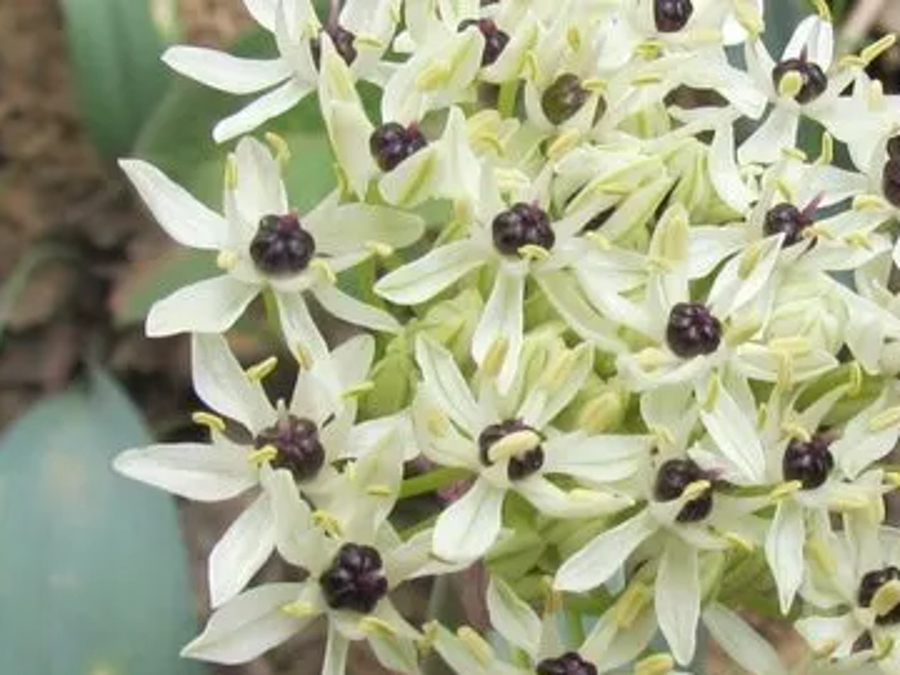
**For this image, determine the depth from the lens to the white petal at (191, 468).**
About 24.0 centimeters

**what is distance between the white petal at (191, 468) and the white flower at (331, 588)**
About 1.4 centimeters

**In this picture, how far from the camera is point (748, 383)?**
About 24.5 centimeters

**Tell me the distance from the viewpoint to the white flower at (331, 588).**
About 23.7 centimeters

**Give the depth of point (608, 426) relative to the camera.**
About 24.0 centimeters

